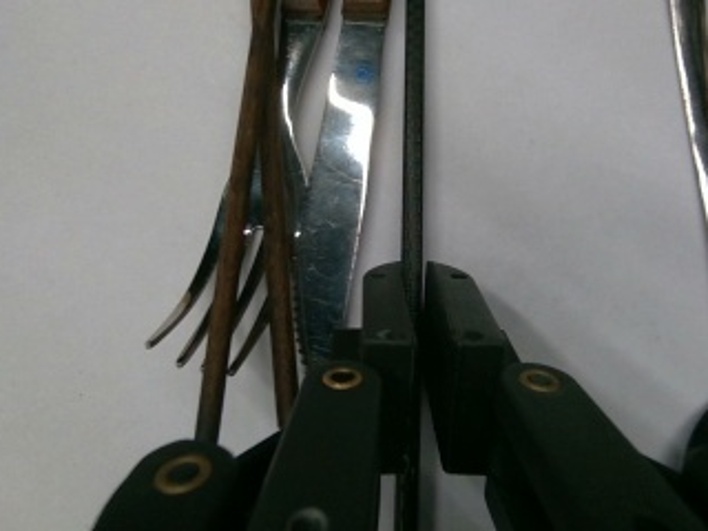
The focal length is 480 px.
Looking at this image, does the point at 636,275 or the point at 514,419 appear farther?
the point at 636,275

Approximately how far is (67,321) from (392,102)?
3.97 inches

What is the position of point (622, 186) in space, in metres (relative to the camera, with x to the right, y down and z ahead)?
(0.066, -0.019, 0.116)

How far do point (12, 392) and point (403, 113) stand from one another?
11.9 cm

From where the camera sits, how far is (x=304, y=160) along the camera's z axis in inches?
5.04

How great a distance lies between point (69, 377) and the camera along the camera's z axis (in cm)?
11.3

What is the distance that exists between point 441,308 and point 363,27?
0.313ft

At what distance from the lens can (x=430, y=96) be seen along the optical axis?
13.2cm

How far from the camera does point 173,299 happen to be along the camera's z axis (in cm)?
11.7

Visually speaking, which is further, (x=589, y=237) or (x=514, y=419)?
(x=589, y=237)

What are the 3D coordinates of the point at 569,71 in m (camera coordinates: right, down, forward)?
(0.059, -0.053, 0.130)

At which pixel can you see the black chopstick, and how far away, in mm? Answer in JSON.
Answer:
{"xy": [412, 133], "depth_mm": 127}

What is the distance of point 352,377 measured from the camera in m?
0.068

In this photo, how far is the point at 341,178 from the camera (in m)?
0.123

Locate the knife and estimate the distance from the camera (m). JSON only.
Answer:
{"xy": [339, 175], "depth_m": 0.123}

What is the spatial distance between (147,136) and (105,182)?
17 mm

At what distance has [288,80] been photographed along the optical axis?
135 millimetres

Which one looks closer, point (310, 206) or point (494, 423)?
point (494, 423)

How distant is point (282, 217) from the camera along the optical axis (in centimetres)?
11.6
